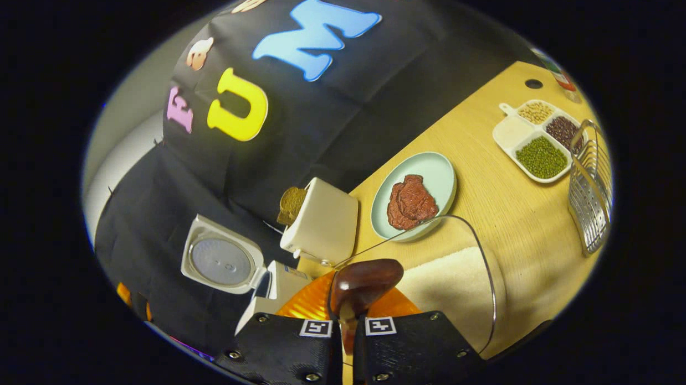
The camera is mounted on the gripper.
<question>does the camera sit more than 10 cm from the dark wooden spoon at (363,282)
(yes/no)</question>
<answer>no</answer>
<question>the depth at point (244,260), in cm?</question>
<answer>40.7 cm</answer>
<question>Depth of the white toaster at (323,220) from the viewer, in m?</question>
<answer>0.401 m</answer>
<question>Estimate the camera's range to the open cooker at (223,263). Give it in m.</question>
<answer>0.385 m</answer>
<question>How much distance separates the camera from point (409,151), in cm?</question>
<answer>48.3 cm</answer>
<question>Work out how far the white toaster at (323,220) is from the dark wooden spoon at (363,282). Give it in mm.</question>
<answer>336 mm</answer>
